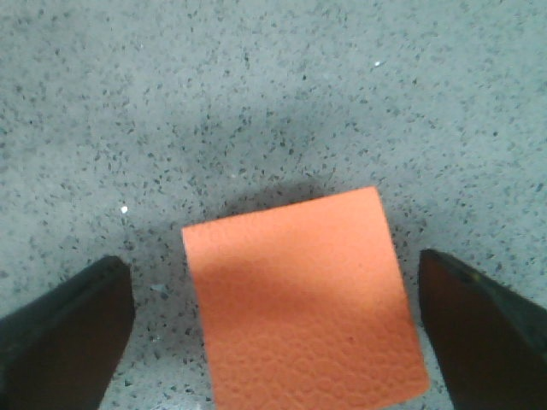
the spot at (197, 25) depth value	8.1 inches
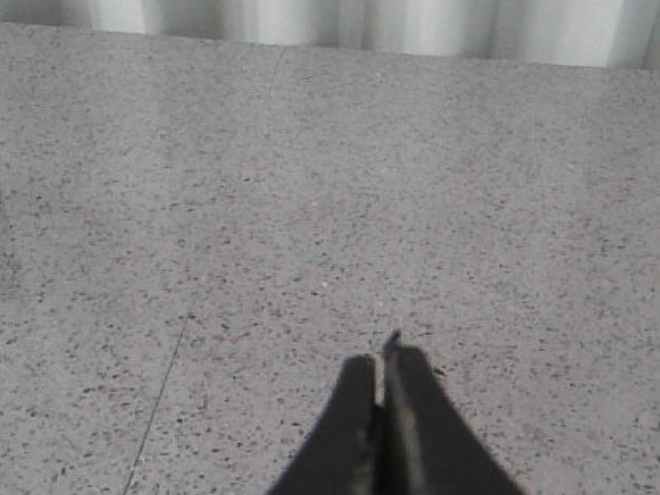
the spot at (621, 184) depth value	19.8 inches
